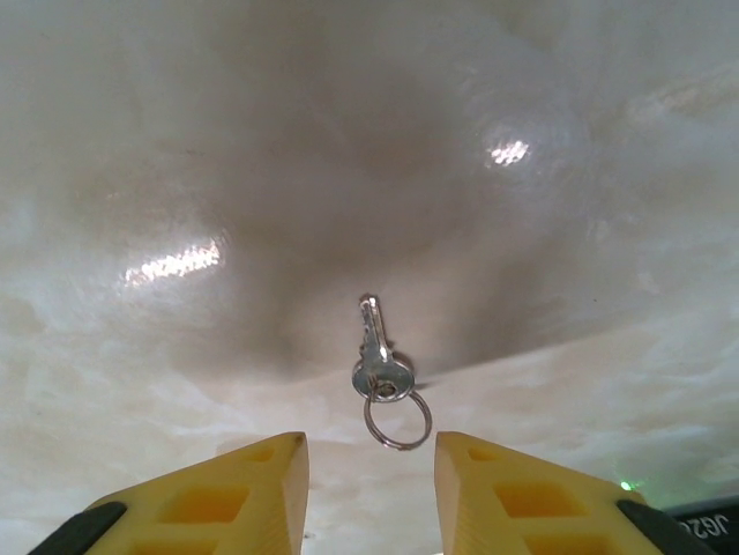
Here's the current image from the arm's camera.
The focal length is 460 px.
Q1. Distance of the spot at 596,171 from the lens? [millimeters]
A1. Approx. 76 millimeters.

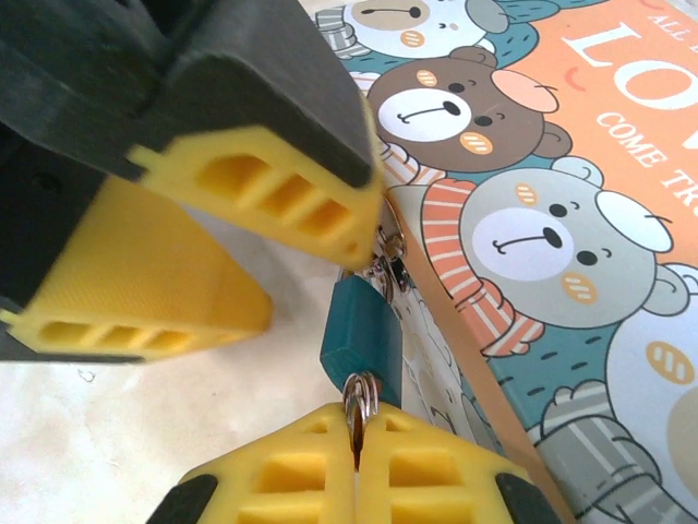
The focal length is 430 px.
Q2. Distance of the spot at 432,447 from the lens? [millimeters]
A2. Approx. 72 millimeters.

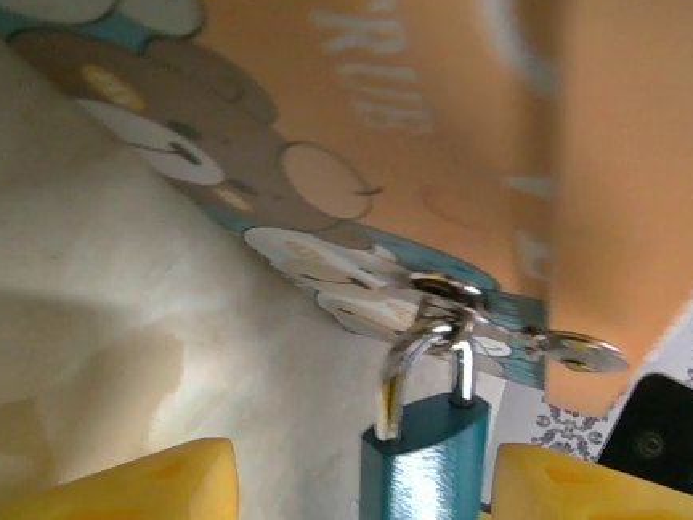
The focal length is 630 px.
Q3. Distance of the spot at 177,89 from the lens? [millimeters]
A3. Approx. 61 millimeters.

